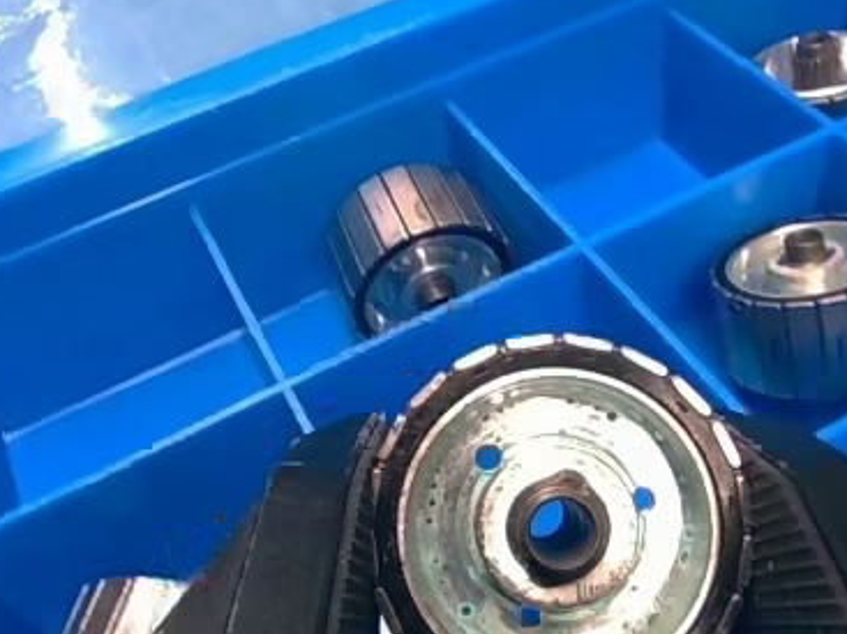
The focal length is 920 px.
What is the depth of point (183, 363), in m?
0.18
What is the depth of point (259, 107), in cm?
15.5
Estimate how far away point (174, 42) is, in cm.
29.8
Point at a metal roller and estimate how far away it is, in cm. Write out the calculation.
Pixel: (414, 236)
Endpoints: (339, 271), (484, 204)
Size in the image = √((484 - 339)² + (271 - 204)²) = 160 px
Actual size ≈ 2.9 cm
Distance = focal length · actual size / size in the image = 920 · 2.9 / 160 = 16.7 cm
